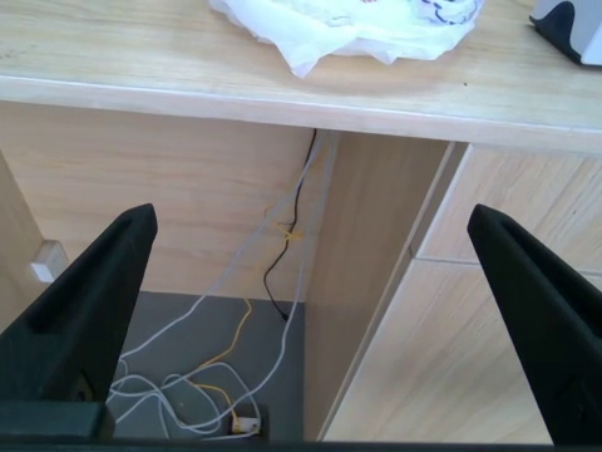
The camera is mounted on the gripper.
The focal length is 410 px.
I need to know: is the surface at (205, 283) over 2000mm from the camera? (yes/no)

no

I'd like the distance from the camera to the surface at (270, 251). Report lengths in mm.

Estimated at 1129mm.

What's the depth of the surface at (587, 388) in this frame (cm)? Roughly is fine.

It's roughly 8cm from the lens.

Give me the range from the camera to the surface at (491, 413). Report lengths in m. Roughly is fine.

0.64m or so.

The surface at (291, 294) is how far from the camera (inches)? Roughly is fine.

Roughly 49in from the viewpoint.

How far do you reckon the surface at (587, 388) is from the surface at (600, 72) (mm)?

It's about 377mm.

